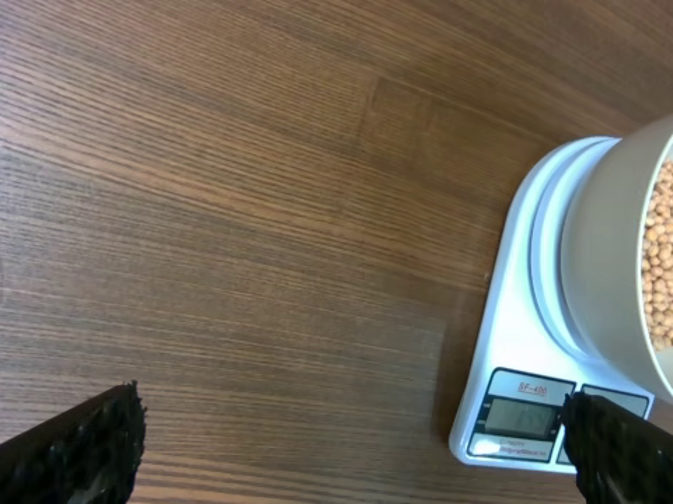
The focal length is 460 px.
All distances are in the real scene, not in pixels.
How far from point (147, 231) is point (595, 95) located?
298mm

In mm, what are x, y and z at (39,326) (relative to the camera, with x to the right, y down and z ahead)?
(-128, 32, 204)

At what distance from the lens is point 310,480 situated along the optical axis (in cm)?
24.4

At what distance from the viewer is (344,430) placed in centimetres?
24.9

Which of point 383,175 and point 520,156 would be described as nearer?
point 383,175

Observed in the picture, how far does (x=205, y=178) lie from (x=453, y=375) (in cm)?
18.0

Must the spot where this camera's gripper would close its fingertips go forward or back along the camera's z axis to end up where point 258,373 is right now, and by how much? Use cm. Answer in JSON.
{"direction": "forward", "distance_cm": 13.9}

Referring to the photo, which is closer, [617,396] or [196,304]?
[196,304]

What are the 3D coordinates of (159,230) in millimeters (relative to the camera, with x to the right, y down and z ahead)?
(-82, -10, 218)

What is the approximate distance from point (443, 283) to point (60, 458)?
222 mm

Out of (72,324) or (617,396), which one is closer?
(72,324)

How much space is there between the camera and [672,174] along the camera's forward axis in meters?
0.263

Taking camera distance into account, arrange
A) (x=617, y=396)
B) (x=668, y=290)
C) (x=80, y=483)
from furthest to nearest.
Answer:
(x=617, y=396), (x=668, y=290), (x=80, y=483)

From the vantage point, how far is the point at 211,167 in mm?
224

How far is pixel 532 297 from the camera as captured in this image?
0.850 ft

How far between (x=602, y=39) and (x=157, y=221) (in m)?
0.313

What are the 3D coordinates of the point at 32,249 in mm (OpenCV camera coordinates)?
(-130, -1, 202)

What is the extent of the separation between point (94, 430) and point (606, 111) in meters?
0.349

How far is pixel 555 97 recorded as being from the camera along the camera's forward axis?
0.960 feet

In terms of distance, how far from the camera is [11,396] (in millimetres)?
201

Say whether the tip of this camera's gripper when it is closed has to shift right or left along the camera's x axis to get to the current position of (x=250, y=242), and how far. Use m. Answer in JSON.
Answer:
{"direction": "left", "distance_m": 0.048}

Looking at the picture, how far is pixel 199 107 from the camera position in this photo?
0.729 feet

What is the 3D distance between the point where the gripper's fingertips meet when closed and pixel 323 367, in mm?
153

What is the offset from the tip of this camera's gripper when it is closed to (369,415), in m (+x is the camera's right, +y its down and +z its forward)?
(0.013, 0.057, 0.159)

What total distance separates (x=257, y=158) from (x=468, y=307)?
0.494 feet

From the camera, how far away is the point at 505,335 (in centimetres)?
25.5

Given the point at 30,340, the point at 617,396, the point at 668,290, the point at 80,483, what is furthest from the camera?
the point at 617,396
